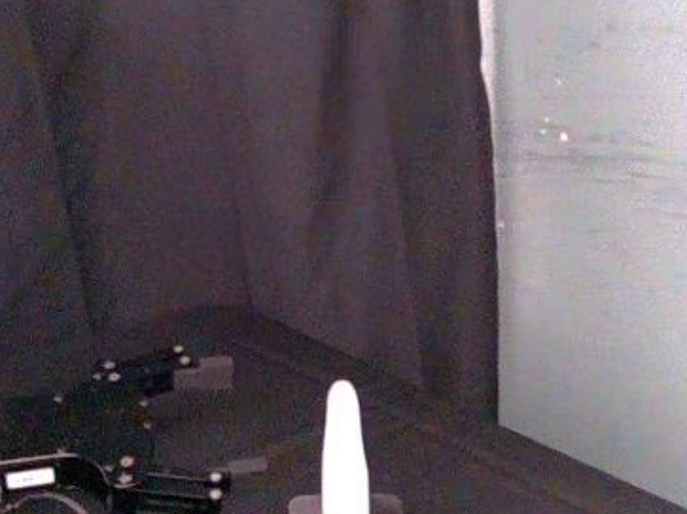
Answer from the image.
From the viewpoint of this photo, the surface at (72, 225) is 28.6 in away.
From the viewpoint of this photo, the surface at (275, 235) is 32.7 in away.
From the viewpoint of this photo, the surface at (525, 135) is 33.6 in away.
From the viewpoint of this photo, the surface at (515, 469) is 20.6 in away.
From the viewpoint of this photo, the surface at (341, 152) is 33.1 in away.
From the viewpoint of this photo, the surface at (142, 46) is 28.1 in away.
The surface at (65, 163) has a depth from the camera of 27.9 in.
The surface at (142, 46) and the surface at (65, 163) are 5.4 in apart.
